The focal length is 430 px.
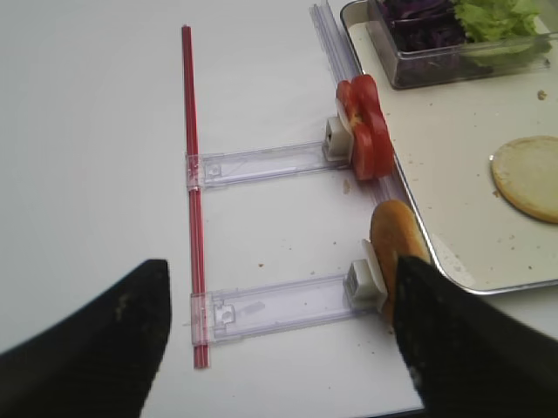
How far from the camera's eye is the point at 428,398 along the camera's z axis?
99mm

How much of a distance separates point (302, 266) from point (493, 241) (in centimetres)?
15.8

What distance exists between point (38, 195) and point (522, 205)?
42.7 cm

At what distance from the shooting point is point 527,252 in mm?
348

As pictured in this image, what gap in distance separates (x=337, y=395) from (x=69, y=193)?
289 mm

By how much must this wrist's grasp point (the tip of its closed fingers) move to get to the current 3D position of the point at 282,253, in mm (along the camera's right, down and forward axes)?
(1, 26, 235)

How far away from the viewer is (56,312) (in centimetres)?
33.5

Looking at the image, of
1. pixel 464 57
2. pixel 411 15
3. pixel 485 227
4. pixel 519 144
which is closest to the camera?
pixel 485 227

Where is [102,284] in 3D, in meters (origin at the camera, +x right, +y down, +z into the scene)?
(-0.143, 0.077, 0.346)

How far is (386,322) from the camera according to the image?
12.64 inches

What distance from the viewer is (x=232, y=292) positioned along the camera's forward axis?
0.339 metres

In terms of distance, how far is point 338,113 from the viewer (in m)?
0.368

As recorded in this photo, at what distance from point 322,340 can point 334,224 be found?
3.88 inches

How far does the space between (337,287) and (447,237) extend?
10.3 cm

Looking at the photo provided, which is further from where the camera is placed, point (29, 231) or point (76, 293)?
point (29, 231)

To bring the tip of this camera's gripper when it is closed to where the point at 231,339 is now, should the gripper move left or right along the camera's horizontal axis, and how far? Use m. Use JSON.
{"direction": "left", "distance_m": 0.037}

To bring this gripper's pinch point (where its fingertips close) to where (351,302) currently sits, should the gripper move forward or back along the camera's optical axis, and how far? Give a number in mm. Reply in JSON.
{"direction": "forward", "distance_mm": 202}

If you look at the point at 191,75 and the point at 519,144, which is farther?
the point at 191,75

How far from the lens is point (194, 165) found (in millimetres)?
409

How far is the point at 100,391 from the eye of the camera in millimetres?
78

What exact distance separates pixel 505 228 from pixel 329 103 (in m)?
0.205

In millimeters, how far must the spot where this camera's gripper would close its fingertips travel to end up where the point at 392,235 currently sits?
171

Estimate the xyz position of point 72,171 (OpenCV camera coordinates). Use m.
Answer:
(-0.197, -0.017, 0.410)

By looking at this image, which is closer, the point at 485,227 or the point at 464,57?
the point at 485,227

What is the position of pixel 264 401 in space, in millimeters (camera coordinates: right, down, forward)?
(-11, 147, 296)

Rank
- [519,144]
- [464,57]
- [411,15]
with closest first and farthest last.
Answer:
[519,144] → [464,57] → [411,15]

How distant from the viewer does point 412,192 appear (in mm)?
383
